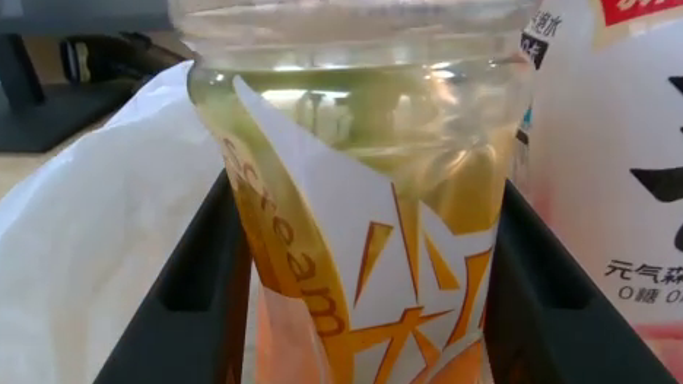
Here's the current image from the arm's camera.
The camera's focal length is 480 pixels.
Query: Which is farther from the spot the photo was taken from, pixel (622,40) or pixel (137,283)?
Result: pixel (137,283)
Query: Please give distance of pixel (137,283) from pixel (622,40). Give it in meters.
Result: 0.193 meters
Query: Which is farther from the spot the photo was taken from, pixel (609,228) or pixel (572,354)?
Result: pixel (609,228)
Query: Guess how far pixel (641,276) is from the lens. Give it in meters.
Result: 0.120 meters
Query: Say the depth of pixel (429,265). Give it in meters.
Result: 0.082 meters
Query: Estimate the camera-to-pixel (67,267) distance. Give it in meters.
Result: 0.168 meters
